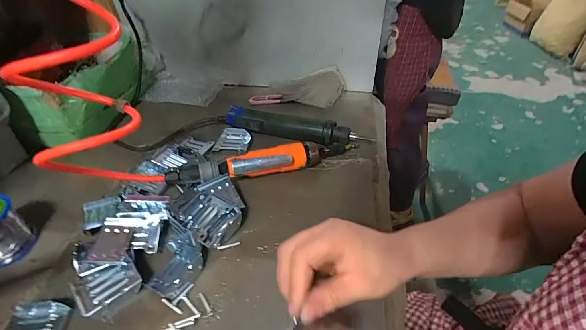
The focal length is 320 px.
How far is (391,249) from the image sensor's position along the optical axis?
257 millimetres

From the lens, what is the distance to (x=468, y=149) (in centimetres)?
166.5

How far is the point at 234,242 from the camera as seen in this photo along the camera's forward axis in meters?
0.40

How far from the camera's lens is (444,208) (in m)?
1.45

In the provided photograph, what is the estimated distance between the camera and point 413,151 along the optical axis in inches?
44.97

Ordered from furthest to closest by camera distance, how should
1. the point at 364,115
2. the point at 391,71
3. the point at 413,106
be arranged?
the point at 413,106, the point at 391,71, the point at 364,115

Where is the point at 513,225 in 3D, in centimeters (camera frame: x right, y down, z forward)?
(22.5, 6.2, 32.4)

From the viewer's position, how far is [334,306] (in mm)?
235

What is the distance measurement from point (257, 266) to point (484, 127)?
184.4cm

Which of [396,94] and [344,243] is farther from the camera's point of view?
[396,94]

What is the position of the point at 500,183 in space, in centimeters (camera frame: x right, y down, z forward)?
(97.2, 8.5, 148.3)

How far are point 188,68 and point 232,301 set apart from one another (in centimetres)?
54.7

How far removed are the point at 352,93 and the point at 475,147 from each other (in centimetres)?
129.1

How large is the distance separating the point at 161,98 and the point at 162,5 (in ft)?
0.60

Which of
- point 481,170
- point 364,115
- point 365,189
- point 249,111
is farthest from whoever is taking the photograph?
point 481,170

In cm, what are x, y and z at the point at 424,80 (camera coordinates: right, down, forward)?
(37.8, -24.2, 91.1)

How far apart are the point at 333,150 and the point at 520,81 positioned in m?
2.32

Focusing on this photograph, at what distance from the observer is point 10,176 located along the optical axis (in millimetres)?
516

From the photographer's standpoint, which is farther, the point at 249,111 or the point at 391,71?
the point at 391,71

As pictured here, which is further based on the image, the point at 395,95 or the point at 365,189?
the point at 395,95

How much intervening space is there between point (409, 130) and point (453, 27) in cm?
32.0

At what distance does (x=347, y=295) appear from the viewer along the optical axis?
0.24 meters

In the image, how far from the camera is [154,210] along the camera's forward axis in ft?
1.30
